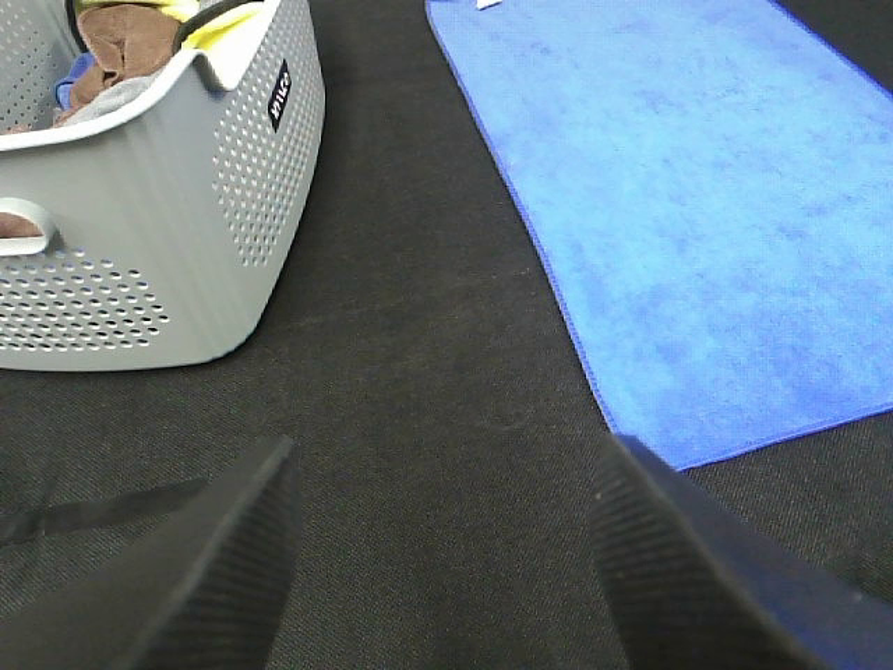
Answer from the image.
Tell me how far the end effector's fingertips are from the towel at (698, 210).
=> Roughly 439 millimetres.
